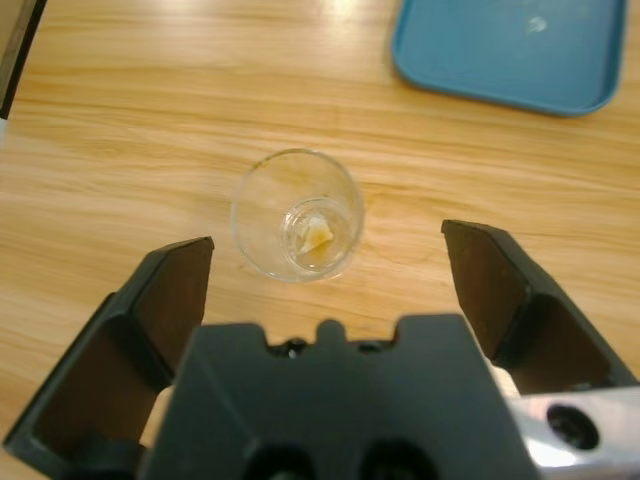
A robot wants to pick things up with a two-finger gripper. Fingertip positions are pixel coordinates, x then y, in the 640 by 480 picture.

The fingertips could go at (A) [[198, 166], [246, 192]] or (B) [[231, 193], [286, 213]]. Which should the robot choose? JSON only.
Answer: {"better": "B", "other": "finger_hits_object"}

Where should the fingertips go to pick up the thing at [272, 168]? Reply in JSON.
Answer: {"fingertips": [[231, 175], [298, 211]]}

